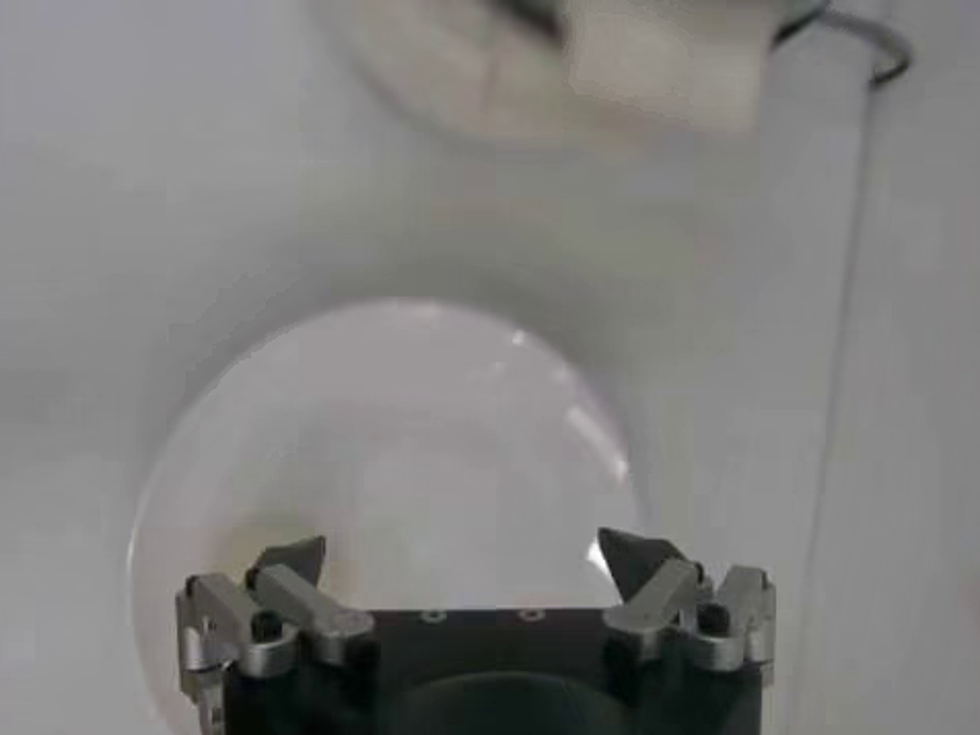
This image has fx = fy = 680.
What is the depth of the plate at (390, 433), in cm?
39.9
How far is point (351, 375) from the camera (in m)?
0.395
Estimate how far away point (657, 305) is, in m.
0.468
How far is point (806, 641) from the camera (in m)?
0.517
